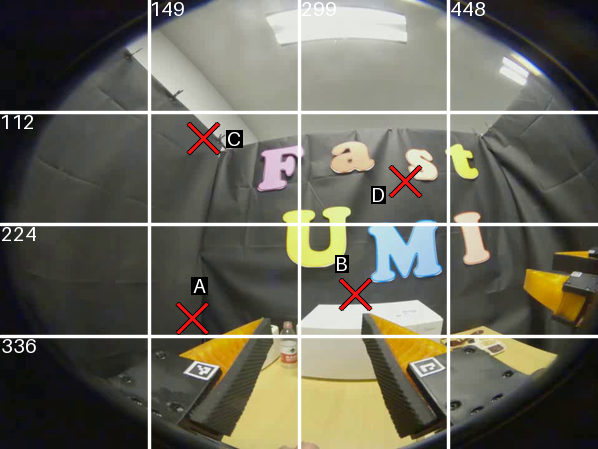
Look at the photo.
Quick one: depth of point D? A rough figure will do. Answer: 39 in
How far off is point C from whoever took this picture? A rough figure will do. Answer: 47 in
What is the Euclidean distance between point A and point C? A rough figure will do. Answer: 52 in
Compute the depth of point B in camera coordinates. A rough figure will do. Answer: 34 in
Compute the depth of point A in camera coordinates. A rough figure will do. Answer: 33 in
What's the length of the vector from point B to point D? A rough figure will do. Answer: 29 in
